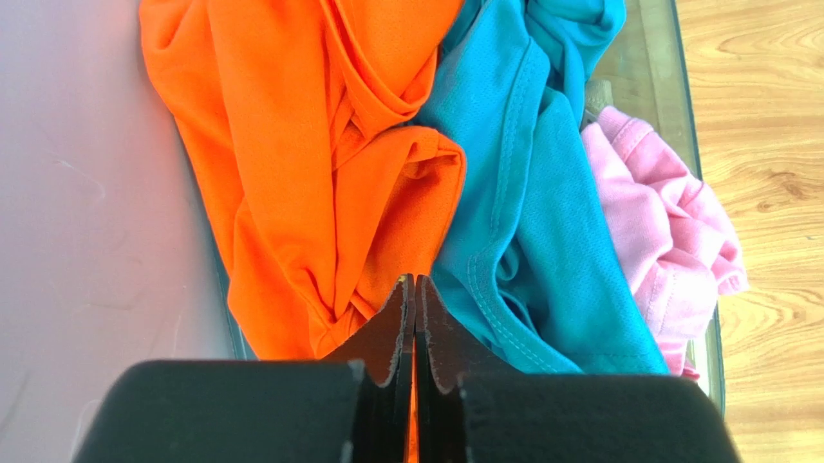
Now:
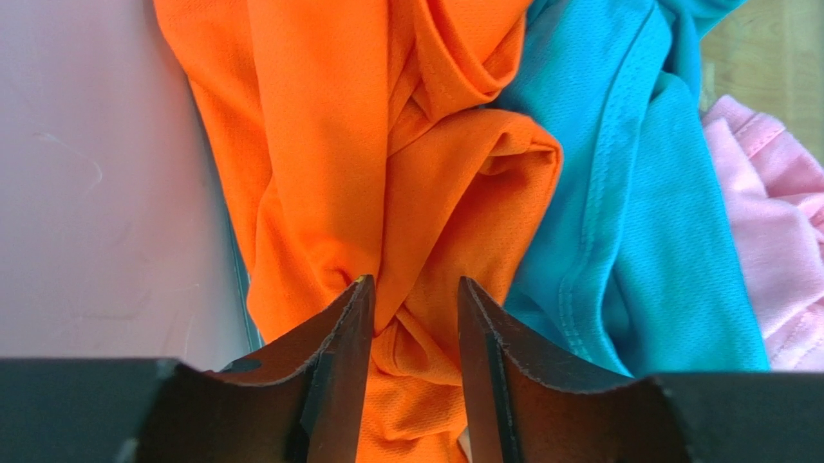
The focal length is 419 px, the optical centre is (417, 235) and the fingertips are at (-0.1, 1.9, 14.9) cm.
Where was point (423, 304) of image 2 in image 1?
[371, 290]
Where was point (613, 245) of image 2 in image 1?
[512, 226]
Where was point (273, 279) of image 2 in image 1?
[248, 279]
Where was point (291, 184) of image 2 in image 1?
[259, 198]
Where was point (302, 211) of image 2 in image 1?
[270, 220]
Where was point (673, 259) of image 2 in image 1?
[562, 235]
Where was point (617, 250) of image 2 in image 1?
[514, 230]
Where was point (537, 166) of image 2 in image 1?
[447, 167]
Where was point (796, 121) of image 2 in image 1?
[666, 125]
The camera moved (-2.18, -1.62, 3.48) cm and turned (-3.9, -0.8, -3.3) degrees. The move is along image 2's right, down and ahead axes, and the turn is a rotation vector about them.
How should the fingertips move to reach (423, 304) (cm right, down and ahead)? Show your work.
Match in image 1: (371, 290)
Lens distortion: small
Without the rotation = (371, 290) rotated by (3.9, 0.8, 3.3) degrees = (375, 259)
Parallax in x = 375 - 423 = -48 px
Pixels from centre = 375 - 417 = -42 px
Depth = (focal length × move right - pixels from centre × move ahead) / parallax = (419 × (-2.18) - (-42) × 3.48) / (-48) = (-913.42 - (-146.16)) / (-48) = -767.26 / (-48) = 16.0 cm
Right of the camera = (x - centre x) × depth / focal length = (423 - 417) × 16.0 / 419 = 0.2 cm
Down from the camera = (y - centre y) × depth / focal length = (304 - 235) × 16.0 / 419 = 2.6 cm
From the fingertips = (right, down, depth) - fingertips = (0.2, 2.6, 16.0) - (-0.1, 1.9, 14.9) = (0.3, 0.7, 1.1) cm
Would the fingertips close on that exact spot? maybe
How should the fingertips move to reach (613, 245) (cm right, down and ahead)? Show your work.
Match in image 1: (512, 226)
Lens distortion: small
Without the rotation = (512, 226) rotated by (3.9, 0.8, 3.3) degrees = (520, 203)
Parallax in x = 520 - 613 = -93 px
Pixels from centre = 520 - 417 = 103 px
Depth = (focal length × move right - pixels from centre × move ahead) / parallax = (419 × (-2.18) - 103 × 3.48) / (-93) = (-913.42 - 358.44) / (-93) = -1271.86 / (-93) = 13.7 cm
Right of the camera = (x - centre x) × depth / focal length = (613 - 417) × 13.7 / 419 = 6.4 cm
Down from the camera = (y - centre y) × depth / focal length = (245 - 235) × 13.7 / 419 = 0.3 cm
From the fingertips = (right, down, depth) - fingertips = (6.4, 0.3, 13.7) - (-0.1, 1.9, 14.9) = (6.5, -1.6, -1.2) cm
Would the fingertips close on that exact spot? no
